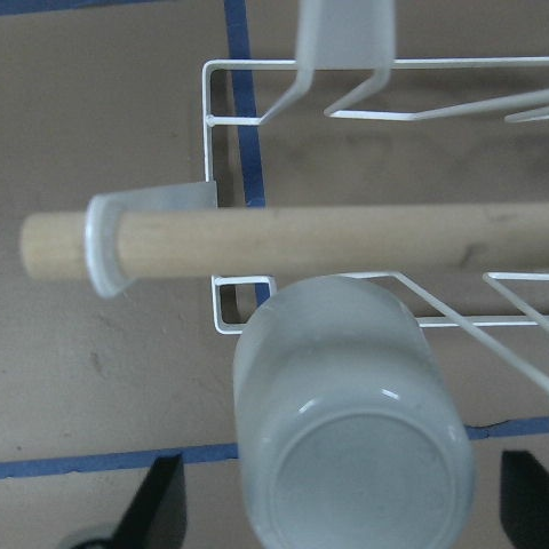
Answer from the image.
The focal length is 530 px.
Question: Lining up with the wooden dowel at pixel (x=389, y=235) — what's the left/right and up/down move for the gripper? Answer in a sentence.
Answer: The alignment correction needed for the wooden dowel at pixel (x=389, y=235) in the gripper's own frame is 0.2in to the right and 2.8in up.

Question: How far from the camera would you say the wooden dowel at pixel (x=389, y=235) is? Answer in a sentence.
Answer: The depth of the wooden dowel at pixel (x=389, y=235) is 3.9in.

